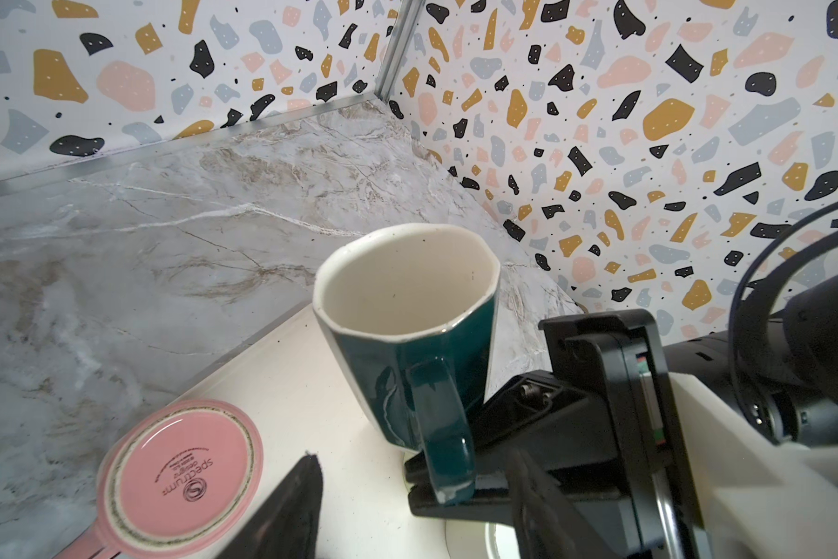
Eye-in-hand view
vertical fingertip jog to the handle at pixel (440, 416) in wrist frame: Up 0.008 m
viewer distance to the handle at pixel (440, 416): 0.102 m
the handle at pixel (440, 416) horizontal offset from tool tip: Right 0.008 m
